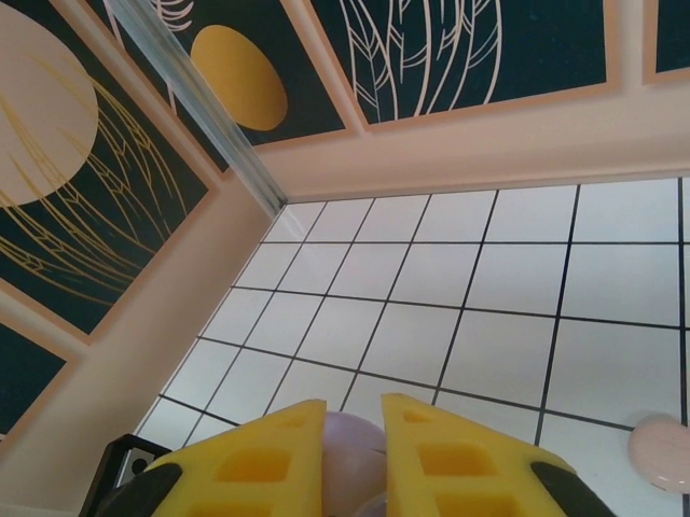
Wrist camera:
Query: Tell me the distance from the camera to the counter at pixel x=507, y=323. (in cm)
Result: About 44.9 centimetres
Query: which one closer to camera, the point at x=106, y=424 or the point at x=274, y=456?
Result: The point at x=274, y=456
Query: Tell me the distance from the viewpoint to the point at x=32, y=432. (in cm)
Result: About 55.1 centimetres
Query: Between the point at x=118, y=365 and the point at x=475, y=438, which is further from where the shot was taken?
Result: The point at x=118, y=365
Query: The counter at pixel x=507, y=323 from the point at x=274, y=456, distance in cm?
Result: About 42.3 centimetres
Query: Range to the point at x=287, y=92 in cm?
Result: About 65.6 centimetres
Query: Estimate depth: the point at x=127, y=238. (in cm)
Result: About 64.8 centimetres
